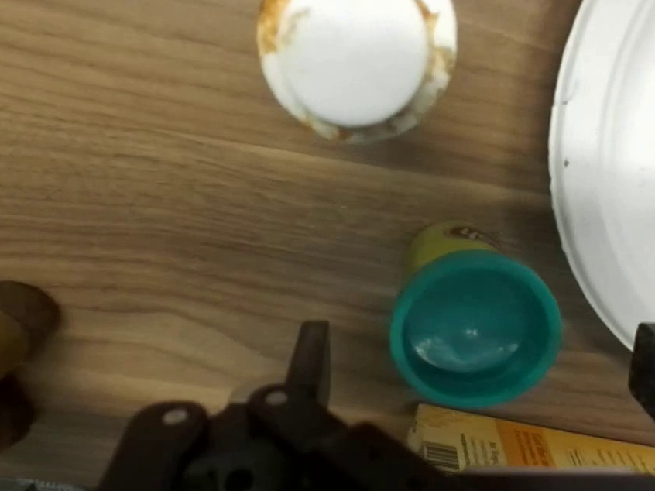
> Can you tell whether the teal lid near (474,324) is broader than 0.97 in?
yep
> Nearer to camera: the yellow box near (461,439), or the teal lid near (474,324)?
teal lid
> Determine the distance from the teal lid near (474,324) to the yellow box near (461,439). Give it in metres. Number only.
0.073
